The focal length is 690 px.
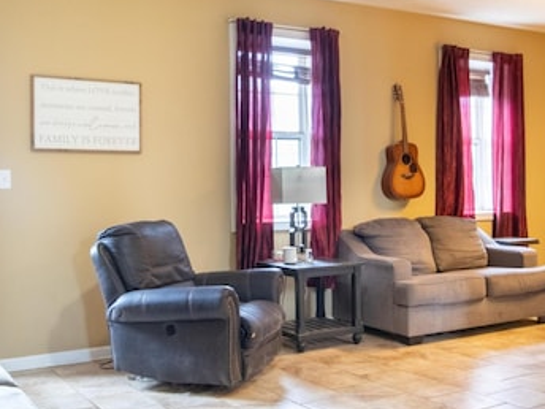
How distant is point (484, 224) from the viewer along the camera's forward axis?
6.87 metres

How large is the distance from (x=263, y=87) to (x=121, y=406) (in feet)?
8.96

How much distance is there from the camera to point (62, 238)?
4889 millimetres

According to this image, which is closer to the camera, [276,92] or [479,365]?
[479,365]

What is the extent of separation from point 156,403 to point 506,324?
3.37 m

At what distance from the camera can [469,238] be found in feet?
19.8

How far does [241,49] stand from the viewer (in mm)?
5413

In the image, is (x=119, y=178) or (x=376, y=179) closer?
(x=119, y=178)

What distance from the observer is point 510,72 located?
6.92 m

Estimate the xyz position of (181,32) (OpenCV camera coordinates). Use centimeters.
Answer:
(-68, -129, 530)

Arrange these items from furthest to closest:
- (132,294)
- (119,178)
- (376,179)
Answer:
(376,179) → (119,178) → (132,294)

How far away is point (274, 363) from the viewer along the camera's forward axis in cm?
473

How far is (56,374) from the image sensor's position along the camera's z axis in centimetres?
459

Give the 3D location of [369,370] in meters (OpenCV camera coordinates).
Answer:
(0.64, 1.09, 4.50)

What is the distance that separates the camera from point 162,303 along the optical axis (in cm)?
401

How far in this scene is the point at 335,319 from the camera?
5.65 metres

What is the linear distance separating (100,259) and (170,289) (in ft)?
1.79

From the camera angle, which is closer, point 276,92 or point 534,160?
point 276,92

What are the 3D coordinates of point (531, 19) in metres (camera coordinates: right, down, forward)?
(2.56, -1.83, 6.75)

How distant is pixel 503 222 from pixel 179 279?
3.67 meters

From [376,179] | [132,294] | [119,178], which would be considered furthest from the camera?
[376,179]

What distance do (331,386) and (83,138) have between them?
2420 mm

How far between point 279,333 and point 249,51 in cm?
223
